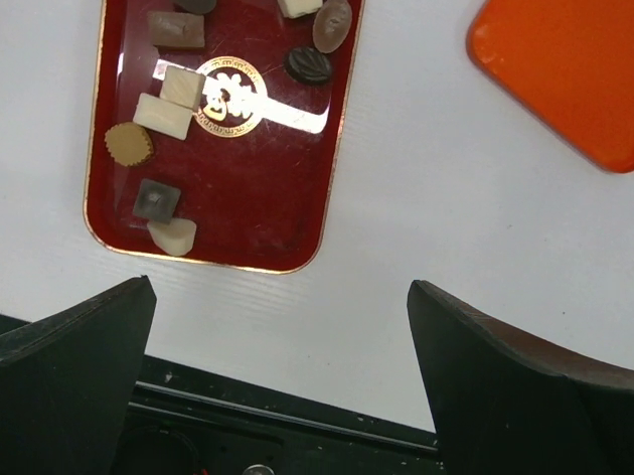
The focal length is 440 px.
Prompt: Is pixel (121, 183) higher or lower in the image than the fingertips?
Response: higher

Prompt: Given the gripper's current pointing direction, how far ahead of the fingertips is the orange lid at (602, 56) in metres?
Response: 0.246

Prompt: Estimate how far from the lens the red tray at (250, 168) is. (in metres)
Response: 0.322

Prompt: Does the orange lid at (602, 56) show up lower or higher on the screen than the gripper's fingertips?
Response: higher

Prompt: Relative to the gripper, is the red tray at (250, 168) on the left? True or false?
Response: true

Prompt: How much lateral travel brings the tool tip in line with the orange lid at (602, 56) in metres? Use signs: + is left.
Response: -0.243

